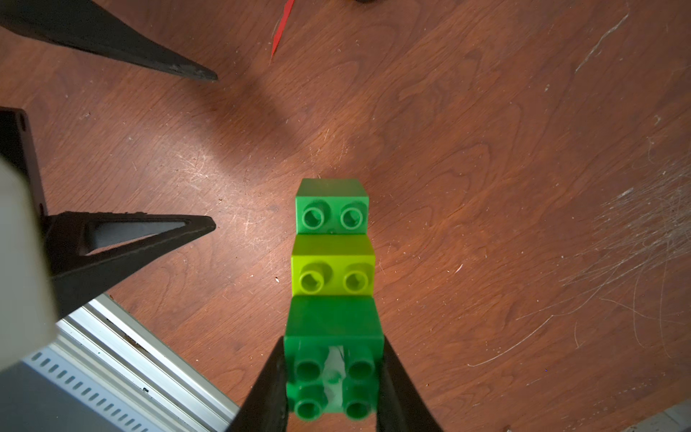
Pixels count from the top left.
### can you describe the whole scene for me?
a few green and yellow-green toy bricks are in the middle of the view, above a scratched reddish-brown wooden surface. dark pointed gripper fingers come in from the left and more dark fingers show at the bottom. there's a silvery metal rail in the lower left corner and a bit of something red at the top.

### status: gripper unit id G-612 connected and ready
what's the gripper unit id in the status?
the gripper unit id is G-612.

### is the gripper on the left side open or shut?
open

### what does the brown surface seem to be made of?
wood or wood veneer

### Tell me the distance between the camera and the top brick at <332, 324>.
It's roughly 8.2 centimetres from the lens.

